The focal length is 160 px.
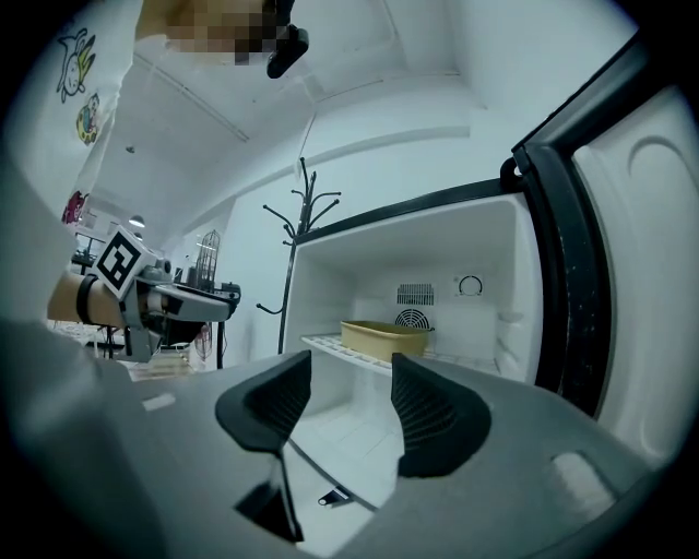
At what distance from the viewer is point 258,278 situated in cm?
107.7

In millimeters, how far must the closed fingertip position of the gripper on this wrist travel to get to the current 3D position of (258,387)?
63

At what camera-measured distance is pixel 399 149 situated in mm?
853

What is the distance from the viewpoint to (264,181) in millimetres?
1334

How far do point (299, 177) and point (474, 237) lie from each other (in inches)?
51.95

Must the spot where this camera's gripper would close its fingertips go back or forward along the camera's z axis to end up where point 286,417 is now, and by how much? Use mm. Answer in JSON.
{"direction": "back", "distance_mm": 41}

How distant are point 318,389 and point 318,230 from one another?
36.9 centimetres

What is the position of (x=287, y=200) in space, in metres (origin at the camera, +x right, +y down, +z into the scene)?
(-0.468, -0.566, 1.127)

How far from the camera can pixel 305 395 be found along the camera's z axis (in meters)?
0.084

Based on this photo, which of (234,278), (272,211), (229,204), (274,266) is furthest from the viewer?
(229,204)

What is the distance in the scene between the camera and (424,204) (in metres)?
0.174

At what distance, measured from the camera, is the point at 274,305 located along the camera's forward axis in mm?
956

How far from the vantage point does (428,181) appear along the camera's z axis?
0.735 meters

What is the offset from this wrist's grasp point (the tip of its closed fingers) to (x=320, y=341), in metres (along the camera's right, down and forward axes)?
(-0.055, 0.084, 0.222)

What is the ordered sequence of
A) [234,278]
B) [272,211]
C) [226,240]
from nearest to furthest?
1. [272,211]
2. [234,278]
3. [226,240]

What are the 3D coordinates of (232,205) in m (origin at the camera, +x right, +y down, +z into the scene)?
(-1.441, -0.855, 1.669)

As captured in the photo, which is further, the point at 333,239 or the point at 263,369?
the point at 333,239

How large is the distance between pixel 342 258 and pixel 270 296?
2.688 feet

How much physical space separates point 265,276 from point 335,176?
32.50 inches

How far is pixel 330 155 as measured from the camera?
104.5 cm

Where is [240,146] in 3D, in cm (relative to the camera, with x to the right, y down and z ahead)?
(-169.8, -200.5, 188.2)

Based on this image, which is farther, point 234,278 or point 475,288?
point 234,278

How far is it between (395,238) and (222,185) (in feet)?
8.665

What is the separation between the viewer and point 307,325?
35.4 cm

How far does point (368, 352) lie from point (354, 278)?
239 mm

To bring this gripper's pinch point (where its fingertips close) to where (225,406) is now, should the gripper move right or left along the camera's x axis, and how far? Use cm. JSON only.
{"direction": "left", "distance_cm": 3.4}

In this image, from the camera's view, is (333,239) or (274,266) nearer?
(333,239)
